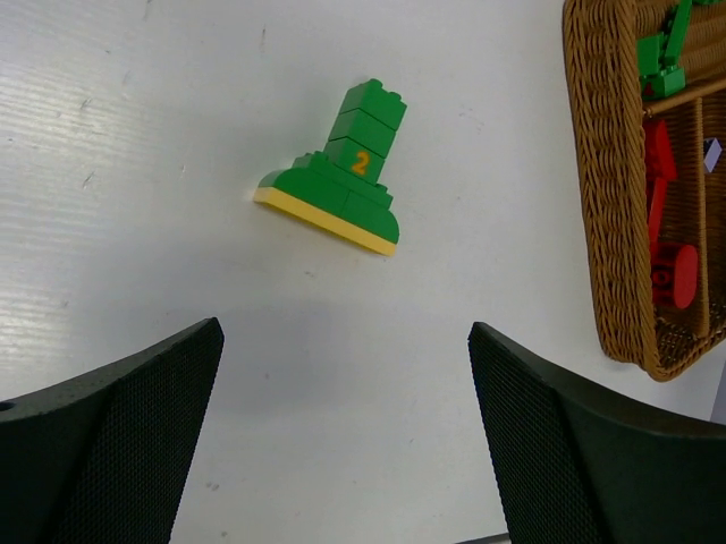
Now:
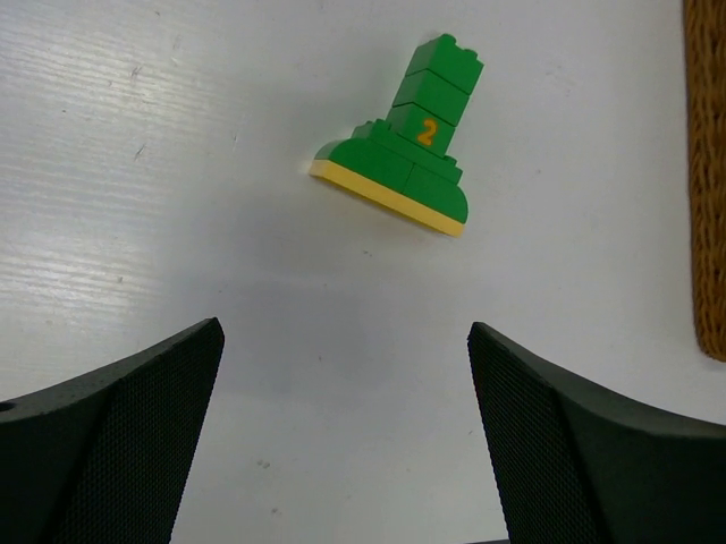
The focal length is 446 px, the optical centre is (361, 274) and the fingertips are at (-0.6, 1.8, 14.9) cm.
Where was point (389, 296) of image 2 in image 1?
[331, 314]
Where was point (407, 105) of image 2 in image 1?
[341, 139]
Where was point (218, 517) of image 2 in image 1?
out of view
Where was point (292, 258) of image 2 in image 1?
[237, 281]
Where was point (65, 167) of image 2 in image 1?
[9, 193]
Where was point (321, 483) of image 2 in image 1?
[270, 501]
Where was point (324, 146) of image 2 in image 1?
[268, 175]
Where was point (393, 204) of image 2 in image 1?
[332, 227]
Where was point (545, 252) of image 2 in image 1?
[468, 269]
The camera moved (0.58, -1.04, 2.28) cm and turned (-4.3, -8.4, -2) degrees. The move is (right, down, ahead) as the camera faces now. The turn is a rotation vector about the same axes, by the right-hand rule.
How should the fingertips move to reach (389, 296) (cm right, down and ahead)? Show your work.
Match in image 1: (331, 314)
Lens distortion: small
Without the rotation = (331, 314) rotated by (4.3, 8.4, 2) degrees = (396, 280)
Parallax in y = 280 − 296 = -16 px
Pixels from centre = 280 − 274 = 6 px
Depth = (focal length × move down − pixels from centre × move ahead) / parallax = (446 × (-1.04) − 6 × 2.28) / (-16) = (-463.84 − 13.68) / (-16) = -477.52 / (-16) = 29.8 cm
Right of the camera = (x − centre x) × depth / focal length = (389 − 361) × 29.8 / 446 = 1.9 cm
Down from the camera = (y − centre y) × depth / focal length = (296 − 274) × 29.8 / 446 = 1.5 cm
From the fingertips = (right, down, depth) − fingertips = (1.9, 1.5, 29.8) − (-0.6, 1.8, 14.9) = (2.5, -0.3, 14.9) cm
Between the fingers? no
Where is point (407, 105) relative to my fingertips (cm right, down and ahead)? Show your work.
Match in image 1: (341, 139)
Lens distortion: small
Without the rotation = (341, 139) rotated by (4.3, 8.4, 2) degrees = (412, 101)
Parallax in x = 412 − 407 = 5 px, too small to triangulate
Estimated depth ≈ 24.8 cm
Right of the camera = (x − centre x) × depth / focal length = (407 − 361) × 24.8 / 446 = 2.6 cm
Down from the camera = (y − centre y) × depth / focal length = (105 − 274) × 24.8 / 446 = -9.4 cm
From the fingertips = (right, down, depth) − fingertips = (2.6, -9.4, 24.8) − (-0.6, 1.8, 14.9) = (3.2, -11.2, 9.9) cm
Between the fingers? no
